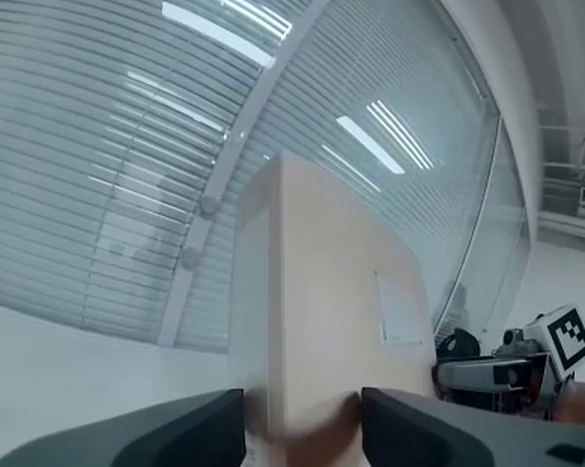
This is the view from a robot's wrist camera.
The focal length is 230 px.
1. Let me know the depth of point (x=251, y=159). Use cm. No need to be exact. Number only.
46
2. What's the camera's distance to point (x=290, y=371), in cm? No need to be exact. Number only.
8
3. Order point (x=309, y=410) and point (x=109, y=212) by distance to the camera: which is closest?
point (x=309, y=410)
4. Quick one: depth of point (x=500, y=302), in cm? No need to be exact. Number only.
154
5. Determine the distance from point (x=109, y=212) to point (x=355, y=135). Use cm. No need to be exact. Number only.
57
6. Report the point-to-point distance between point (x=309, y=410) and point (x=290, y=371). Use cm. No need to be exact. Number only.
2
